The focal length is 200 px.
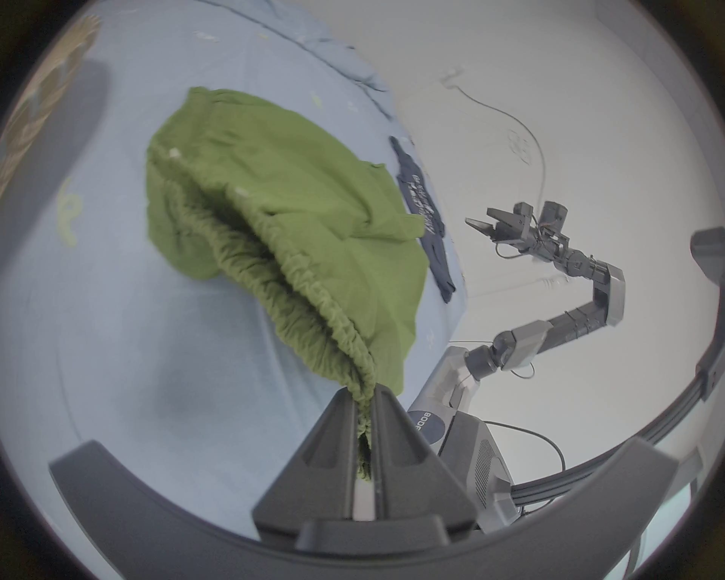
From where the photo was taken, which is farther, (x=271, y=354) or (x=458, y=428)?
(x=458, y=428)

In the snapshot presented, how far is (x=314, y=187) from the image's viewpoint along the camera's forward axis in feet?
0.520

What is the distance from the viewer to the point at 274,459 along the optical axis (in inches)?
4.38

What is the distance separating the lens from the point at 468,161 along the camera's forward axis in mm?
847

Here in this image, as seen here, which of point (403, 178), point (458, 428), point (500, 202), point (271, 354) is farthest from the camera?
point (500, 202)

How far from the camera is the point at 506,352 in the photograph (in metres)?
0.396

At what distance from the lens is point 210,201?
9.8cm

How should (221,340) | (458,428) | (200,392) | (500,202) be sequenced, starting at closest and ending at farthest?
(200,392) → (221,340) → (458,428) → (500,202)

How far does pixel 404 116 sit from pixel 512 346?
4.643 feet

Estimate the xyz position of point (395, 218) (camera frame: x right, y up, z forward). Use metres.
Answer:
(0.047, 0.103, 0.268)

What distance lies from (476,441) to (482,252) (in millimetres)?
913

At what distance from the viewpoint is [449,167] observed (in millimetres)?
911

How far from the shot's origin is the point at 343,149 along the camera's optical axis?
197 millimetres

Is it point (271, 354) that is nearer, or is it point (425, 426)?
point (271, 354)

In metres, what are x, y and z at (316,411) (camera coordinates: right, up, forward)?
(-0.042, -0.108, 0.156)

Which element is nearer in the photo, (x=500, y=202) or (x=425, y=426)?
(x=425, y=426)

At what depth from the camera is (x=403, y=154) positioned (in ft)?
1.988

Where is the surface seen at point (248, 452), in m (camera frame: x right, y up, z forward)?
(-0.081, -0.114, 0.100)

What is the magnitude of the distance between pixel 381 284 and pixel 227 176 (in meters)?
0.207

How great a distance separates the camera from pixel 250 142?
0.409 ft

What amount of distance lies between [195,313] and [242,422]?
8.1 cm

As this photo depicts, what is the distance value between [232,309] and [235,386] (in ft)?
0.178

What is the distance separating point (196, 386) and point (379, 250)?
0.266m
